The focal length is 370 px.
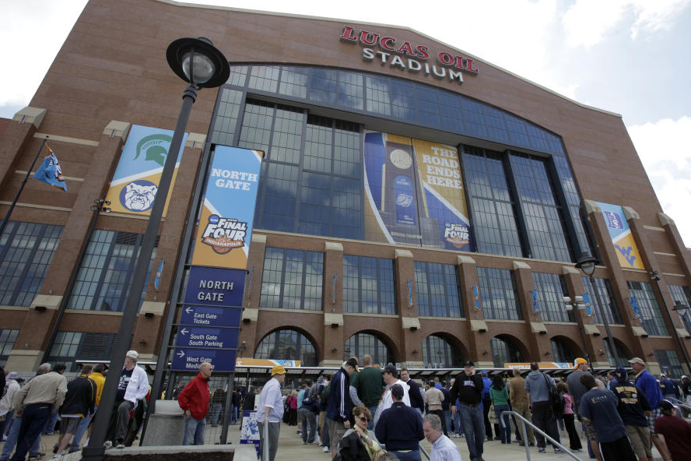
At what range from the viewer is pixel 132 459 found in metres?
6.43

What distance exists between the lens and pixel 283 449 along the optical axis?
414 inches

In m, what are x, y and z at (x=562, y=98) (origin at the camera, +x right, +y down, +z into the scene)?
(27.24, -16.50, 45.36)

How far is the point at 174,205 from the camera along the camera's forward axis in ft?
87.2

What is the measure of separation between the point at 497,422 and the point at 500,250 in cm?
2517

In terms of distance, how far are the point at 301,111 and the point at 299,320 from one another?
772 inches

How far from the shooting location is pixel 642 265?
36.9 meters

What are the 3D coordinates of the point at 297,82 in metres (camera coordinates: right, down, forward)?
(-4.53, -14.09, 35.36)

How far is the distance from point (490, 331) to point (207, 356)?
2603cm

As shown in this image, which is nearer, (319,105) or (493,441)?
(493,441)

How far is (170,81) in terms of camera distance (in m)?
31.3

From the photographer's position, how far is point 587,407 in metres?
6.28

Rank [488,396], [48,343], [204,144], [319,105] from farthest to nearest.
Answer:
[319,105] > [204,144] > [48,343] > [488,396]

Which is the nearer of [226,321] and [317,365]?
[226,321]

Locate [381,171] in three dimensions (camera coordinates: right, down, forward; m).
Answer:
(3.48, -5.60, 35.05)

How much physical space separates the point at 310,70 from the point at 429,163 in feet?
49.2

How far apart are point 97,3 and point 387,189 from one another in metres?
30.3

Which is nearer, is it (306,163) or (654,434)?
(654,434)

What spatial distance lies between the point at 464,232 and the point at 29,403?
108ft

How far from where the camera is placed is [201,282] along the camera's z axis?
10184mm

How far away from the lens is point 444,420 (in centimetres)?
1157

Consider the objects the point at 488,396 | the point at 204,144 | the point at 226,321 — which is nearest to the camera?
the point at 226,321

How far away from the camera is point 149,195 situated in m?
26.6
